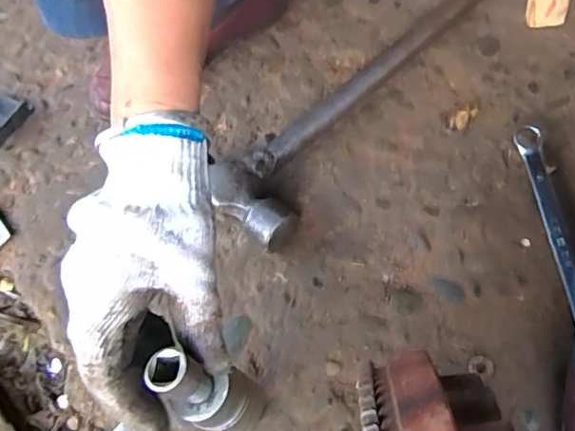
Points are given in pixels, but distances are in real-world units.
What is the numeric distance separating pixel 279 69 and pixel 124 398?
1.274 feet

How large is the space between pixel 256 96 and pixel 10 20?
1.172 feet

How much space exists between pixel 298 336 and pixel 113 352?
170 millimetres

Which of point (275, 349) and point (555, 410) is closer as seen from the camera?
point (555, 410)

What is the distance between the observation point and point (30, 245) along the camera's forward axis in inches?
20.87

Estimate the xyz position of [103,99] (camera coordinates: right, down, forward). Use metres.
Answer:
(-0.181, -0.118, 0.576)

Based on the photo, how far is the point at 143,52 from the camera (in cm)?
29.4

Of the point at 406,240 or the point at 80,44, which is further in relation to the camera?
the point at 80,44

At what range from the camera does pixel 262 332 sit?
0.44 meters

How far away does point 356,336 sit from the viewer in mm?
420

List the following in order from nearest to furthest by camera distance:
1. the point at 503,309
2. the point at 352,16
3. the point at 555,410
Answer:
the point at 555,410 < the point at 503,309 < the point at 352,16

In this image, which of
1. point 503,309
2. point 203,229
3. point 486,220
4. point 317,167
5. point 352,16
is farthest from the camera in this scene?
point 352,16

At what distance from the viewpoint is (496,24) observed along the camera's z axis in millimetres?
565

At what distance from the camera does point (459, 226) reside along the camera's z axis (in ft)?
1.48

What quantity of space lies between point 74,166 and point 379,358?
352 millimetres

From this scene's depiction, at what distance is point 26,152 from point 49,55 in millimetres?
150

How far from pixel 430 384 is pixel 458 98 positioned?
0.38 metres

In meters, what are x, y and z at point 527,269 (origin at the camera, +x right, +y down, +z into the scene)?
(0.196, 0.044, 0.423)

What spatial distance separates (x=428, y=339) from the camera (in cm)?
41.1

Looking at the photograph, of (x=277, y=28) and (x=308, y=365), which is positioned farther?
(x=277, y=28)

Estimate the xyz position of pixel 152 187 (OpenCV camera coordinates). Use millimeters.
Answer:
(-68, -15, 295)

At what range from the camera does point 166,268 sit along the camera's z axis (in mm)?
294

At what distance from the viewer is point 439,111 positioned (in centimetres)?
51.9
